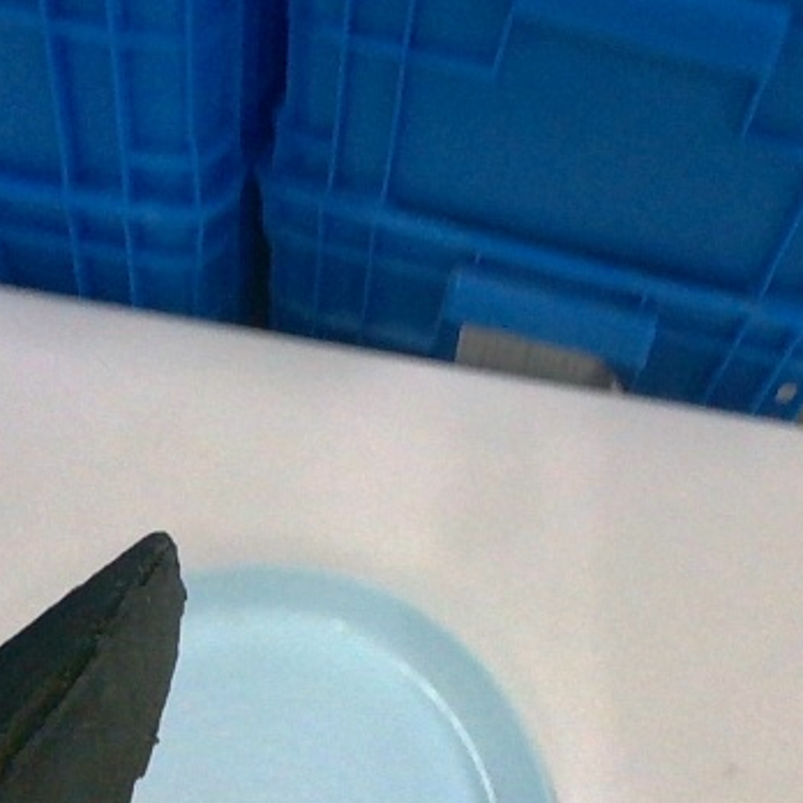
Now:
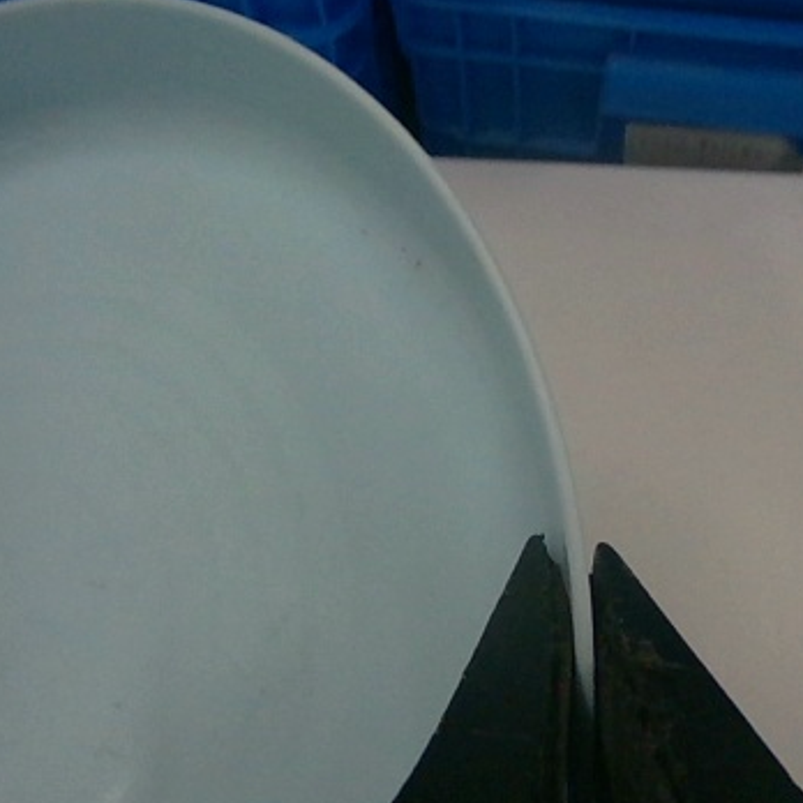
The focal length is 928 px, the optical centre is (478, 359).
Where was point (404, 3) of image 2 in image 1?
[274, 194]
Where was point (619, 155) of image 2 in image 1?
[452, 353]
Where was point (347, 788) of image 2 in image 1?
out of view
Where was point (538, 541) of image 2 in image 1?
on the gripper
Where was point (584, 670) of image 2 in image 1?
on the gripper
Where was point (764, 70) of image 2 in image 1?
[586, 301]
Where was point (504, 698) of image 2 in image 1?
on the gripper
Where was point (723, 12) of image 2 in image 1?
[556, 248]
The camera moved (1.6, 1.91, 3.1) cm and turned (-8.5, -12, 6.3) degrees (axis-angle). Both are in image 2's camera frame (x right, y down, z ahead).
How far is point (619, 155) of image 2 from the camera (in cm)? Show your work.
Match in image 1: (452, 353)
Lens distortion: small
Without the rotation = (452, 353) rotated by (8.5, 12, -6.3) degrees = (641, 205)
Disparity in y = 205 − 155 = 50 px
Pixels from centre = 205 − 359 = -154 px
Depth = (focal length × move down − pixels from centre × move ahead) / disparity = (928 × 1.91 − (-154) × 3.1) / 50 = (1772.48 − (-477.4)) / 50 = 2249.88 / 50 = 45.0 cm
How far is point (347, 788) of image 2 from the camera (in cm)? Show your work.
Match in image 1: out of view, so can't triangulate
Depth by eye ≈ 10.9 cm
